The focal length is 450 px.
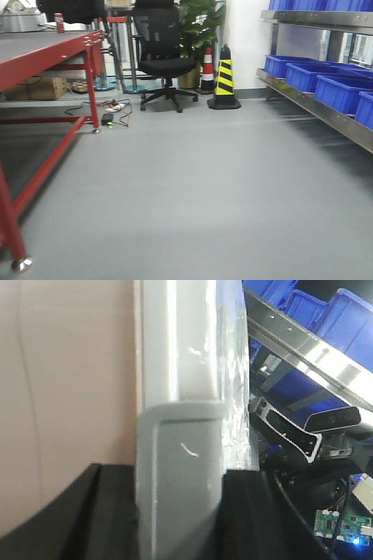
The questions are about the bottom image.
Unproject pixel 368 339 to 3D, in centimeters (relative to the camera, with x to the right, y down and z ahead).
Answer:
(42.2, -18.7, 107.7)

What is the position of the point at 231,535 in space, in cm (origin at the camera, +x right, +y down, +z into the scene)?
(0.8, 2.2, 8.9)

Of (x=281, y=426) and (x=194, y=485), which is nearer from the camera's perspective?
(x=194, y=485)

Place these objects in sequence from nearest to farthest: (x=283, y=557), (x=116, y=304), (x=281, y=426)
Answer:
(x=283, y=557) < (x=116, y=304) < (x=281, y=426)

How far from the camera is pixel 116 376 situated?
132 millimetres

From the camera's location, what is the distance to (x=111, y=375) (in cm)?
13.4

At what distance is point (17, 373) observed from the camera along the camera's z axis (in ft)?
0.505

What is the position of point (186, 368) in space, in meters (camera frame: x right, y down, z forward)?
(0.000, -0.011, 0.097)

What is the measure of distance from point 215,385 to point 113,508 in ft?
0.109

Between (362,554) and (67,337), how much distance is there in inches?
14.37

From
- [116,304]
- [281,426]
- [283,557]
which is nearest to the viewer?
[283,557]

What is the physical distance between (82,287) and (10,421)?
0.169 feet

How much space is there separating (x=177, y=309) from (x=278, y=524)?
50 mm

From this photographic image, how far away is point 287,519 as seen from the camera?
9.4cm

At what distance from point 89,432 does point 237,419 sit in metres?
0.095

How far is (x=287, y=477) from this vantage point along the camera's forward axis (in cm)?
43.1

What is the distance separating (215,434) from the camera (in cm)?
9.6

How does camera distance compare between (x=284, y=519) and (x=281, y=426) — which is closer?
(x=284, y=519)

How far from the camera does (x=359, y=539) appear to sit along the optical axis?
1.364 ft

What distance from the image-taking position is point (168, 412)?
0.093 metres

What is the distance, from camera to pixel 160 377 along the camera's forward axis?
9.5 cm

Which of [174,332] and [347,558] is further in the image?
[347,558]

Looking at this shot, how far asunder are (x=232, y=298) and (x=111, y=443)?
4.15 inches
